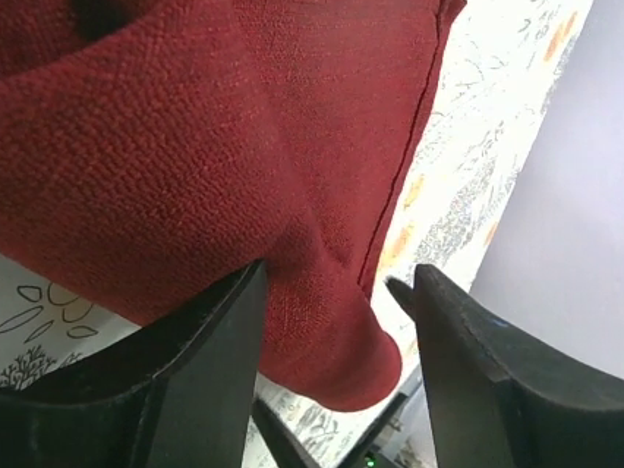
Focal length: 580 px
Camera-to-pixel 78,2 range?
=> 8.4 centimetres
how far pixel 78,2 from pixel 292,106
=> 7.9 centimetres
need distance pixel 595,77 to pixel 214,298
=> 57.6 centimetres
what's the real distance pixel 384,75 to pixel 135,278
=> 12.0 centimetres
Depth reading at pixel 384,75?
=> 19.7 centimetres
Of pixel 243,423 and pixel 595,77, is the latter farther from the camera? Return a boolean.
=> true
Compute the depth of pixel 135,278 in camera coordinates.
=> 11.4 centimetres
